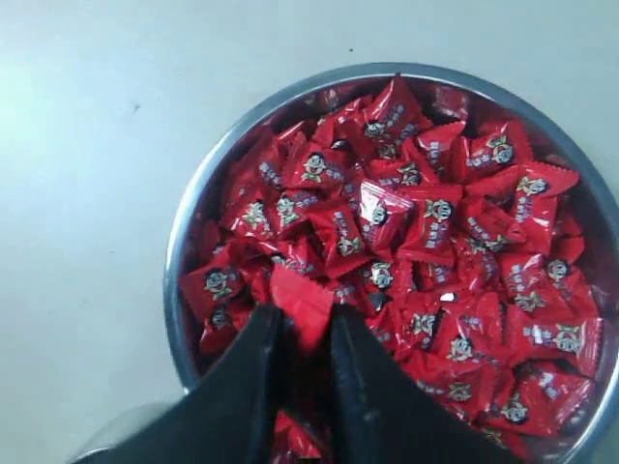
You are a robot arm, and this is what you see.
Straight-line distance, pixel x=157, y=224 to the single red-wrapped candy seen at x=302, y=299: 19.7 cm.
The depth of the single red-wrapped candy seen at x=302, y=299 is 11.1 cm.
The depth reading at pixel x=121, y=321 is 28.0 cm.
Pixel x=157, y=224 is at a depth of 28.6 cm.
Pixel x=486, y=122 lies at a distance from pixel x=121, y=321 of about 23.7 cm.
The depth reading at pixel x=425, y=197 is 25.1 cm.
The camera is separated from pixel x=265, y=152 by 25.0 cm.
